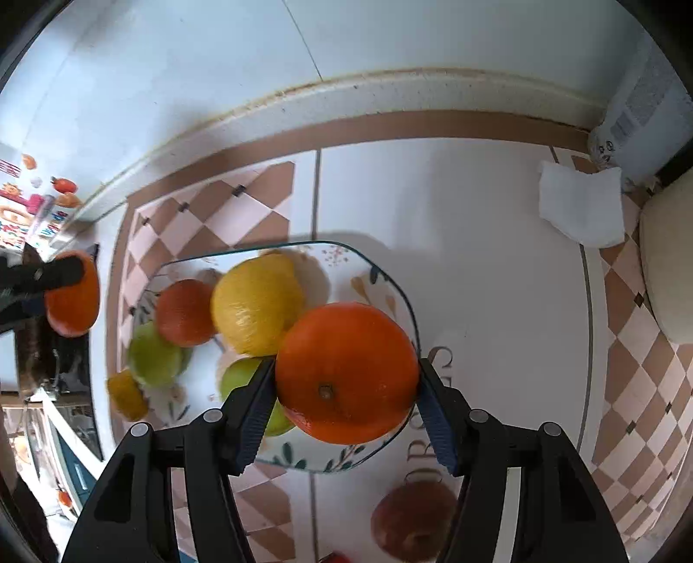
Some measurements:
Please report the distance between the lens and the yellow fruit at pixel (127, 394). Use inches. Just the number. 7.6
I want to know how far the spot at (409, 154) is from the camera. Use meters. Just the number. 0.204
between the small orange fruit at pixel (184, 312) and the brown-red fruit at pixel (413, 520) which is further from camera small orange fruit
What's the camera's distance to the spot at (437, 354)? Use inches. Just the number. 7.0
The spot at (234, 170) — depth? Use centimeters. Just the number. 24.9
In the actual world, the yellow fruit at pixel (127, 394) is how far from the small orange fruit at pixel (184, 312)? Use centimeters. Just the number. 14.4
